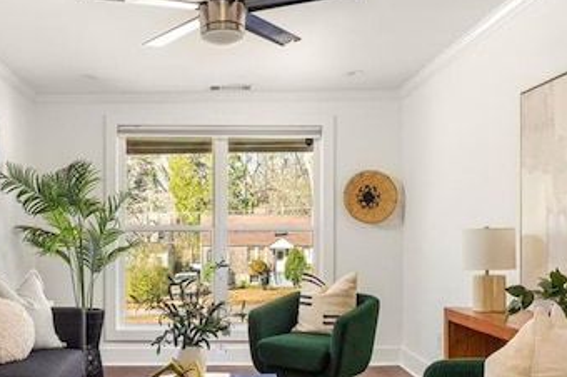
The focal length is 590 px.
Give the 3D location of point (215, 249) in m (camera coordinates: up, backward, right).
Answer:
(-0.58, -5.50, -0.65)

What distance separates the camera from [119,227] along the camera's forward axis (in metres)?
5.39

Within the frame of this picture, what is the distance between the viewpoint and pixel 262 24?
122 inches

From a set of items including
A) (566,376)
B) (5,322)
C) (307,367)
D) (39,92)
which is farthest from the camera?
(39,92)

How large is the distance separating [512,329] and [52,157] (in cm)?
423

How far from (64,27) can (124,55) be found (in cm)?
64

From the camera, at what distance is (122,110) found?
5.44m

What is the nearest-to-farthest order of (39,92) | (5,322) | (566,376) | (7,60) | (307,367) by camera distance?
(566,376)
(5,322)
(307,367)
(7,60)
(39,92)

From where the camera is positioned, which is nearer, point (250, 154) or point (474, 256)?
point (474, 256)

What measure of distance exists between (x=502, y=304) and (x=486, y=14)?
5.73 ft

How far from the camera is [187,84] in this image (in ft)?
16.8

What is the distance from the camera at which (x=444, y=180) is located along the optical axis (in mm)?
4647

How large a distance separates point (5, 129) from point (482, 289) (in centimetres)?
373

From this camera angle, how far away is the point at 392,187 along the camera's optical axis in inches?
217

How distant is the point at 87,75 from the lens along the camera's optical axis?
15.7 ft

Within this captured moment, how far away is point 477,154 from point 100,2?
101 inches

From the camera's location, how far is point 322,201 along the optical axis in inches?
220

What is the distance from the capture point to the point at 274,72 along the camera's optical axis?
4.88 m

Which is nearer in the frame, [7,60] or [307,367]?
[307,367]

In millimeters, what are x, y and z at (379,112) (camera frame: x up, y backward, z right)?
(681, -5645, 862)

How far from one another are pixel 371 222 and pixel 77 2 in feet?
10.5

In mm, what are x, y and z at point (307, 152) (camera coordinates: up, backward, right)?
(327, -5702, 213)

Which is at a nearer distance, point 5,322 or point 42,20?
point 5,322
